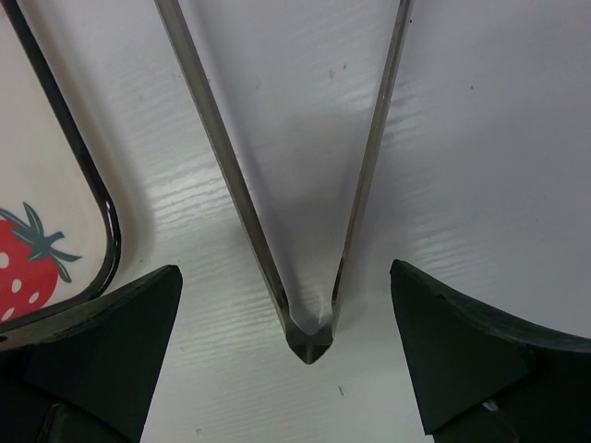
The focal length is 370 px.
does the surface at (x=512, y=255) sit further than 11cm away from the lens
Yes
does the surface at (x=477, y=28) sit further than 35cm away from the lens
No
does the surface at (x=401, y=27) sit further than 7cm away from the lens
Yes
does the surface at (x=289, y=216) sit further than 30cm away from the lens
No
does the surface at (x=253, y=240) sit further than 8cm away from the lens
Yes
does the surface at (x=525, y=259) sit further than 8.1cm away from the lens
Yes
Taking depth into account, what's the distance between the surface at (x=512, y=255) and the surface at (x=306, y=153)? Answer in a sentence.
They're about 10.9cm apart.
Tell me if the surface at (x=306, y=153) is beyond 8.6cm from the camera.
Yes
